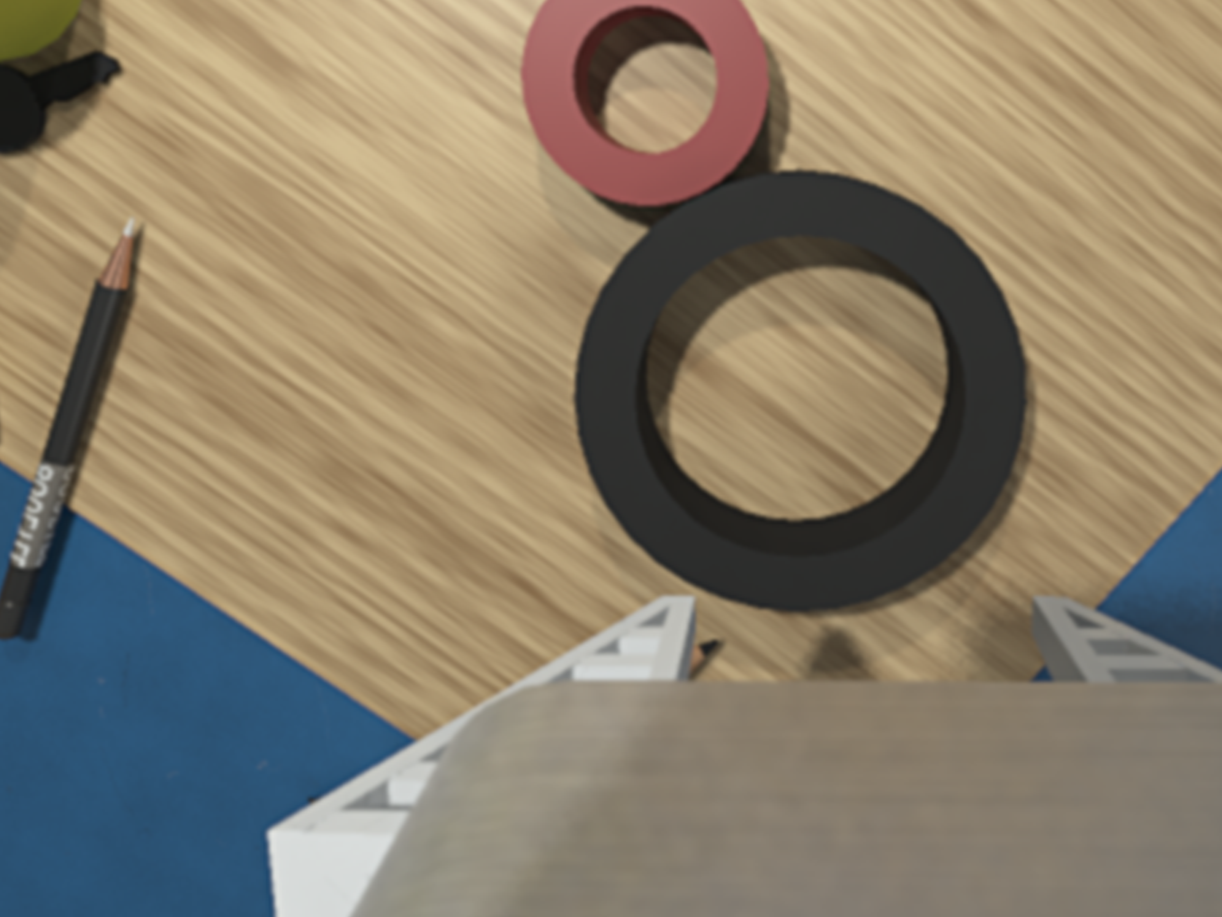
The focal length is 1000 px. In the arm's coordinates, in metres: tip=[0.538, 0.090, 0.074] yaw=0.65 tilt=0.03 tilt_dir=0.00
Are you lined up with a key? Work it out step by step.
Key: at (20, 98)
Spot straight below the gripper: (821, 419)
Gap right in the image ≈ -0.192 m
Gap up in the image ≈ 0.082 m
Image right, in the arm's axes = (cos(yaw), sin(yaw)) = (cos(0.65), sin(0.65)) = (0.796, 0.605)
Image up, in the arm's axes = (-sin(yaw), cos(yaw)) = (-0.605, 0.796)
Move = gap right · image right + gap up · image up = -0.192 · (0.796, 0.605) + 0.082 · (-0.605, 0.796) = (-0.202, -0.051) m
Target = tip + move = (0.538, 0.090) + (-0.202, -0.051) = (0.336, 0.039) m
Length of the move = √((-0.202)² + (-0.051)²) = 0.208 m
Lined up (within 0.02 m)? 0.208 ≥ 0.02, so no
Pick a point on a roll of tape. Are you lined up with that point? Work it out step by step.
Roll of tape: at (837, 540)
Spot straight below the gripper: (821, 419)
Gap right in the image ≈ 0.003 m
Gap up in the image ≈ -0.025 m
Image right, in the arm's axes = (cos(yaw), sin(yaw)) = (cos(0.65), sin(0.65)) = (0.796, 0.605)
Image up, in the arm's axes = (-sin(yaw), cos(yaw)) = (-0.605, 0.796)
Move = gap right · image right + gap up · image up = 0.003 · (0.796, 0.605) + (-0.025) · (-0.605, 0.796) = (0.018, -0.018) m
Target = tip + move = (0.538, 0.090) + (0.018, -0.018) = (0.556, 0.072) m
Length of the move = √(0.018² + (-0.018)²) = 0.025 m
Lined up (within 0.02 m)? 0.025 ≥ 0.02, so no
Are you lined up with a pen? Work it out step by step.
Pen: at (63, 440)
Spot straight below the gripper: (821, 419)
Gap right in the image ≈ -0.190 m
Gap up in the image ≈ -0.002 m
Image right, in the arm's axes = (cos(yaw), sin(yaw)) = (cos(0.65), sin(0.65)) = (0.796, 0.605)
Image up, in the arm's axes = (-sin(yaw), cos(yaw)) = (-0.605, 0.796)
Move = gap right · image right + gap up · image up = -0.190 · (0.796, 0.605) + (-0.002) · (-0.605, 0.796) = (-0.150, -0.117) m
Target = tip + move = (0.538, 0.090) + (-0.150, -0.117) = (0.388, -0.027) m
Length of the move = √((-0.150)² + (-0.117)²) = 0.190 m
Lined up (within 0.02 m)? 0.190 ≥ 0.02, so no
